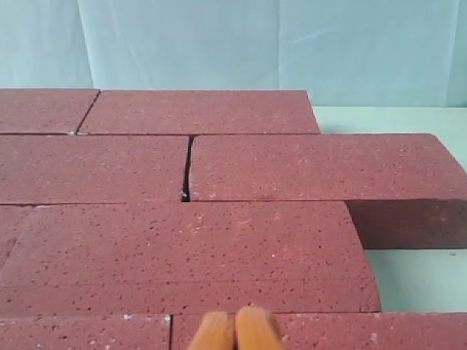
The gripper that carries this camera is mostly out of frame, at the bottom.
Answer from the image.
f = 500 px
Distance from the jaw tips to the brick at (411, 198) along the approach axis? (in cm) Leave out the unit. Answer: 27.1
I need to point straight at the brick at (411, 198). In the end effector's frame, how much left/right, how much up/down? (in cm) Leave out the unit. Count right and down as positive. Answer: (13.7, 5.5)
